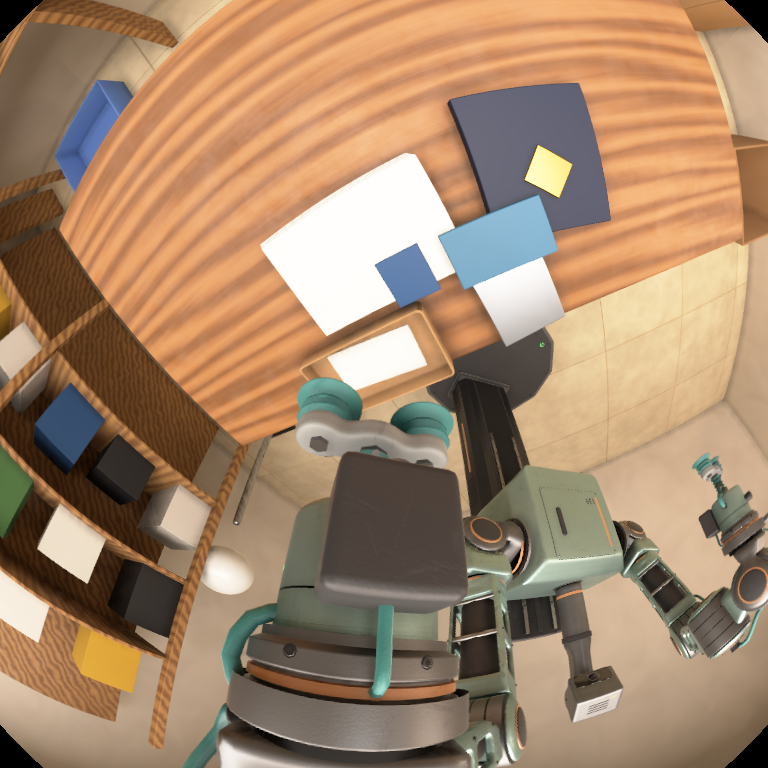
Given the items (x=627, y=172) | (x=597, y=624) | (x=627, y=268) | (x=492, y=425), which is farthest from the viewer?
(x=597, y=624)

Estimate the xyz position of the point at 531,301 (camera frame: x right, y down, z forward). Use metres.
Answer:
(0.233, -0.130, 0.439)

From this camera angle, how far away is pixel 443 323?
50.7 cm

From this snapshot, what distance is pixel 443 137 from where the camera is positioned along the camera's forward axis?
32.1 cm

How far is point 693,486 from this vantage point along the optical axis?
1.351m

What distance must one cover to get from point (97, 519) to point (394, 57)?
6.201 ft

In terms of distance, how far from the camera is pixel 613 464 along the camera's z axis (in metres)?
1.918

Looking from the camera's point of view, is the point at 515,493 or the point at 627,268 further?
the point at 515,493

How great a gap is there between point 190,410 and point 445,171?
1979 millimetres

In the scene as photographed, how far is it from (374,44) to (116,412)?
1.864m

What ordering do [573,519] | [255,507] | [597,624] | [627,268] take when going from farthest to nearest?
[255,507] → [597,624] → [573,519] → [627,268]

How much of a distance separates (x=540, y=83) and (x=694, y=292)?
1754 mm

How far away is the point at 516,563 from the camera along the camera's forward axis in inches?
19.10

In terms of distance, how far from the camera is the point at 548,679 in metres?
1.087

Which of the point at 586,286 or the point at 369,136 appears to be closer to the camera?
the point at 369,136

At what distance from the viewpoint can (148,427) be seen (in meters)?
1.407

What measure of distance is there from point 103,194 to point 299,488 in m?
2.305

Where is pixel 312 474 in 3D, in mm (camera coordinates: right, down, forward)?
(-523, 662, 2159)

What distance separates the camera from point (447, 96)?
281 mm

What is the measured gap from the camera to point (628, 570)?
0.488m

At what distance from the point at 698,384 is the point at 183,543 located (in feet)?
10.882

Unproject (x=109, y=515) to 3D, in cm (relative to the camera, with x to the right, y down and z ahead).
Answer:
(-135.0, 64.7, 99.6)

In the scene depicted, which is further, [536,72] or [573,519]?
[573,519]
